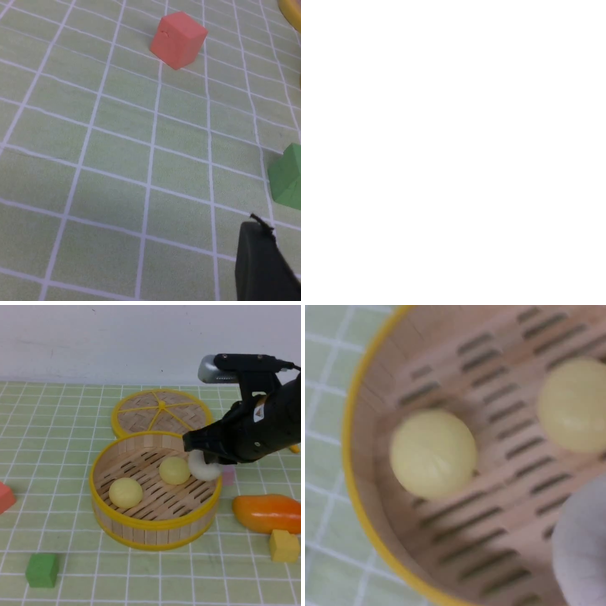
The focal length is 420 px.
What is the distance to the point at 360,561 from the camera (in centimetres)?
34.4

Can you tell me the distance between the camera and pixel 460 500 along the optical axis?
292mm

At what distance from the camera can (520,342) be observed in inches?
12.31

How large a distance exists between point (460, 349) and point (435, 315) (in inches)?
1.24

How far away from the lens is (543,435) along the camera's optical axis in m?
0.286

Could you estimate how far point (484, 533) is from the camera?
28.2 centimetres

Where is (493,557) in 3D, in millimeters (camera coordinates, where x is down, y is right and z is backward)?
(68, 25, -276)

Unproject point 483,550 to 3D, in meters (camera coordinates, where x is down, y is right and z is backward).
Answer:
(0.064, 0.019, -0.280)

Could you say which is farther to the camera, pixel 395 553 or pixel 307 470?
pixel 307 470

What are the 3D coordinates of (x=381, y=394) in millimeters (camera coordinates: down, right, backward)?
(-46, -56, -325)

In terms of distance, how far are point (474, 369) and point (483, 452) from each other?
0.220ft

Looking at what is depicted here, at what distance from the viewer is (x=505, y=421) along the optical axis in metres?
0.298

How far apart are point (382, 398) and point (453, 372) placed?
0.058 metres

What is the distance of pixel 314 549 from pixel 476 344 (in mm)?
215

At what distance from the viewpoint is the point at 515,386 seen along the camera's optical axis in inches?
11.96

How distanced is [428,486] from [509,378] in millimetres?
103

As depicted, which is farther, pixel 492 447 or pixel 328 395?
pixel 328 395

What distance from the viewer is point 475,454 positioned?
27.8 cm

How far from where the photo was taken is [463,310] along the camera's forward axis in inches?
12.84

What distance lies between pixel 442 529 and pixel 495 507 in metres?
0.040
